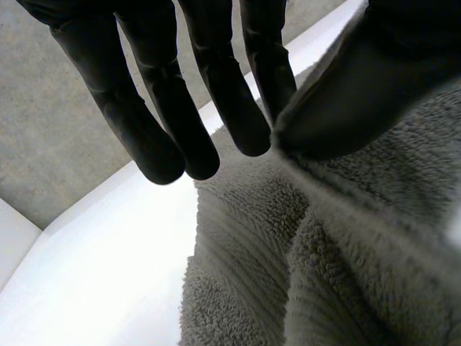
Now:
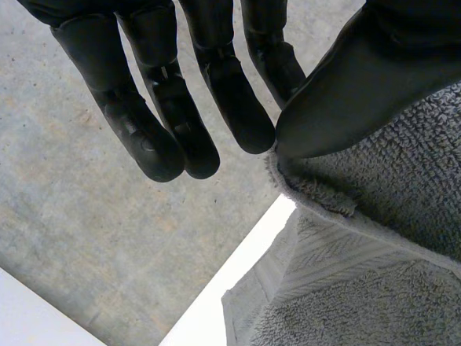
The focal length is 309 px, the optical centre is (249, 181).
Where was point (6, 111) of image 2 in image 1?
out of view
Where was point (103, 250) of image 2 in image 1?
[12, 122]
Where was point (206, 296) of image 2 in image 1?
[108, 184]
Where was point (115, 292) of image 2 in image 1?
[22, 162]
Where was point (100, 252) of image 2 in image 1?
[9, 123]
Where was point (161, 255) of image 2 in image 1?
[72, 140]
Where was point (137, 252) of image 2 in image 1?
[48, 132]
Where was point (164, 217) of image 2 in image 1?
[79, 105]
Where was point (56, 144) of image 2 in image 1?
out of view
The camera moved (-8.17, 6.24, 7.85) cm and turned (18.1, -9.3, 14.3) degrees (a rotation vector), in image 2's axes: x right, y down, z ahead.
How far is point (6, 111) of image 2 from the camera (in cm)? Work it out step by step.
Match in image 1: out of view, so can't triangulate
Depth by eye ≈ 59.6 cm
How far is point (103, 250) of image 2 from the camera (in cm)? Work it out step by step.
Match in image 1: (12, 122)
Lens distortion: small
Without the rotation = (12, 122) rotated by (-18.1, 9.3, -14.3) degrees = (85, 270)
Shift in y = 270 - 250 = 20 px
Pixels from centre = 270 - 181 = 89 px
Depth = (focal length × move down - pixels from centre × move ahead) / shift = (309 × 6.24 - 89 × 7.85) / 20 = (1928.16 - 698.65) / 20 = 1229.51 / 20 = 61.5 cm
